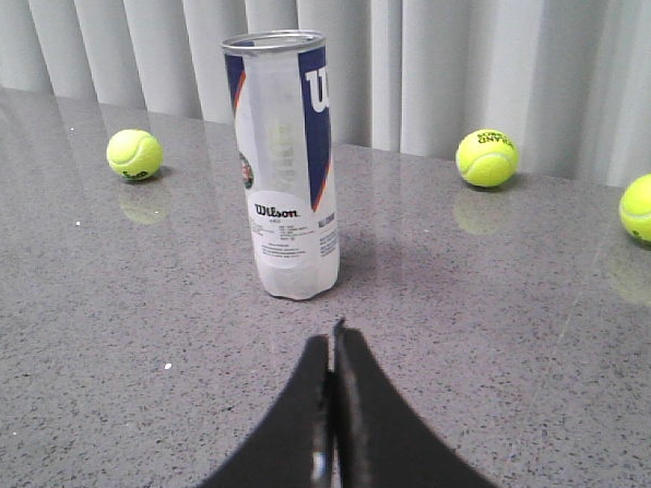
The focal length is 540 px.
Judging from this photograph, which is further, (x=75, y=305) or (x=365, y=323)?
(x=75, y=305)

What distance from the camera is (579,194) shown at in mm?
608

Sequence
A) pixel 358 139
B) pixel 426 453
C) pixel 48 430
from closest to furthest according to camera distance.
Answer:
pixel 426 453
pixel 48 430
pixel 358 139

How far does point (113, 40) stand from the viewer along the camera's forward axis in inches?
39.53

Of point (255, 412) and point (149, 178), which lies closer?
point (255, 412)

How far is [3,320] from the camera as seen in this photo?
45.7 centimetres

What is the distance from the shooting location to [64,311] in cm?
46.3

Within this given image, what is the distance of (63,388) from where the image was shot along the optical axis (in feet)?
1.25

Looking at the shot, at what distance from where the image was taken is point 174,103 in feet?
3.26

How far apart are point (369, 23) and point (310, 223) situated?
1.378 ft

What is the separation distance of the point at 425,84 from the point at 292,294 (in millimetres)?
385

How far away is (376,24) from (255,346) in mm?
484

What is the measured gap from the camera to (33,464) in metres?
0.33

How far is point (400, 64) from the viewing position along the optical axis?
0.71 meters

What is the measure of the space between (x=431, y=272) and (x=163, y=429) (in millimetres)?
259

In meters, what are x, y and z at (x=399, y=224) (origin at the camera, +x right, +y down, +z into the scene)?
(0.078, -0.021, 0.569)

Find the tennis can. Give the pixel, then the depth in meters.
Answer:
[284,165], 0.390 meters

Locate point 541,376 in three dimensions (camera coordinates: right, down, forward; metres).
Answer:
(0.145, 0.089, 0.367)
